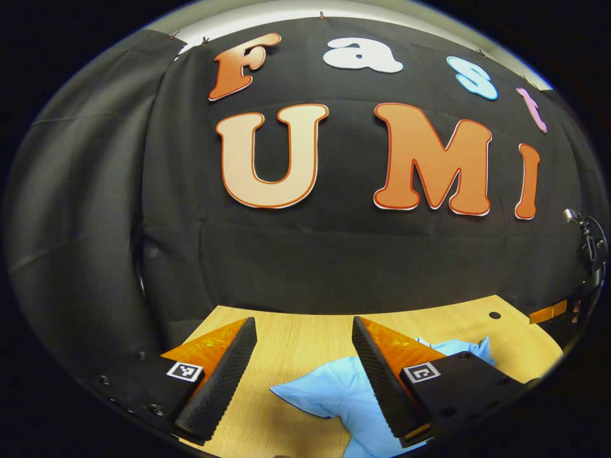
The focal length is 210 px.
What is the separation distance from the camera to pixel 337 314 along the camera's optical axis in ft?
1.888

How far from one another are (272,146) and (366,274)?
1.519 ft

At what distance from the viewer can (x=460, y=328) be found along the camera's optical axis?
1.171 feet

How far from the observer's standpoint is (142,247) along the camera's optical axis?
47.5cm

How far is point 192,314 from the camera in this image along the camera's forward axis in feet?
1.874

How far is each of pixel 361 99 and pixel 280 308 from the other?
73.2 centimetres

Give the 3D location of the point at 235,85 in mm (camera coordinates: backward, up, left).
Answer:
(-470, 528, 225)

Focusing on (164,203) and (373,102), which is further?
(164,203)

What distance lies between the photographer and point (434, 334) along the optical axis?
370 millimetres

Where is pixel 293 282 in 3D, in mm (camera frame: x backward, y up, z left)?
(-574, -178, 34)

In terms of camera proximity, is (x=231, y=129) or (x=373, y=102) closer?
(x=373, y=102)

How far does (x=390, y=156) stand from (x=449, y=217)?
23.0cm

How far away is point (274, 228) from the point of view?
54.7 centimetres

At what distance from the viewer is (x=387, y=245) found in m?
0.493

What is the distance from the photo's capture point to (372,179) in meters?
0.461

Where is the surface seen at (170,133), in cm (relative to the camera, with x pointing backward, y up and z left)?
(-48.9, 36.2, 44.3)

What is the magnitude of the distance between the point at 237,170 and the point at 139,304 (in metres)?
0.540

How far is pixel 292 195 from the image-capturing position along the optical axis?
20.23 inches

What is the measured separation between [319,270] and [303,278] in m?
0.055

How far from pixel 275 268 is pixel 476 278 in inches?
25.03
